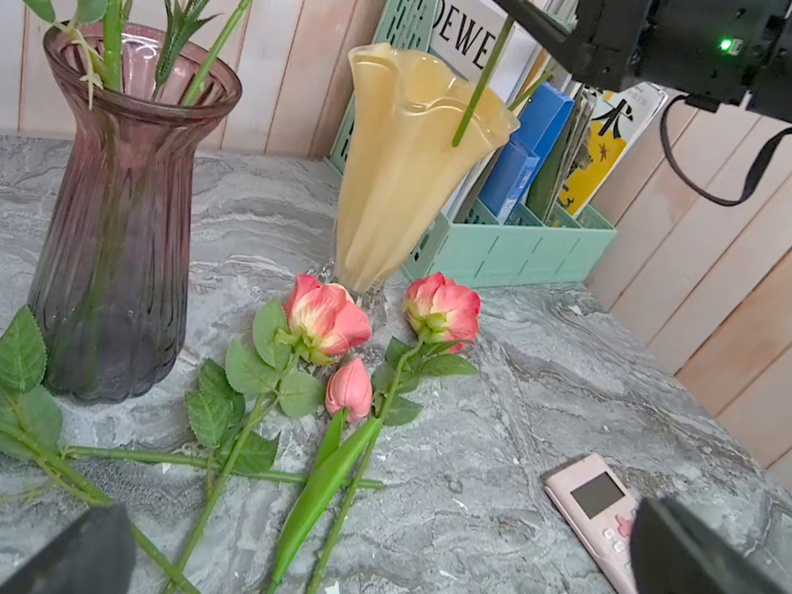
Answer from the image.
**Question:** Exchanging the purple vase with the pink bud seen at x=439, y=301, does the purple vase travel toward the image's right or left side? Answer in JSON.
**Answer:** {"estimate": "right"}

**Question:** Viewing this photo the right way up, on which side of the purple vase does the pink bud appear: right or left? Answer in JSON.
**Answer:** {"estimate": "right"}

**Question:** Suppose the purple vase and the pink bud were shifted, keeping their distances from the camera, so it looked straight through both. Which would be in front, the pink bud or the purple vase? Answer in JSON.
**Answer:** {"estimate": "the purple vase"}

